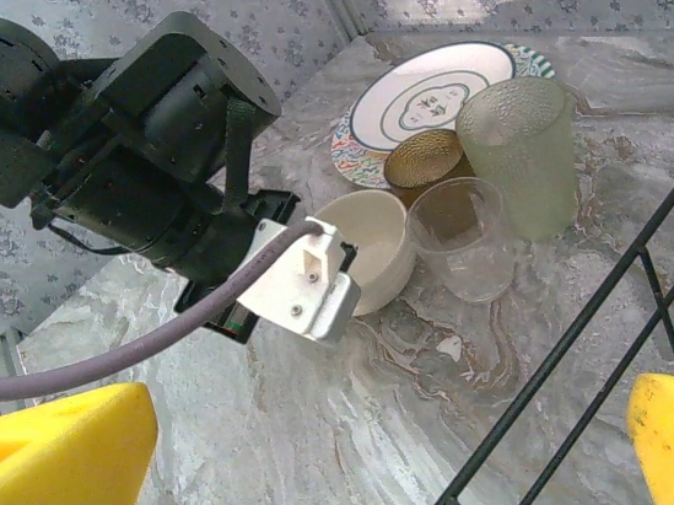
Would it be a mistake to describe the cream cup as being to the right of the frosted tumbler in this photo?
Answer:
yes
Which direction, right or left, would a camera pan that heads toward the frosted tumbler?
Answer:
right
Scanning this photo from bottom to top, which do you reach first, the frosted tumbler or the cream cup?
Answer:
the cream cup
Scanning the photo bottom row first and moving up, which gets encountered later, the frosted tumbler or the cream cup?
Answer:
the frosted tumbler
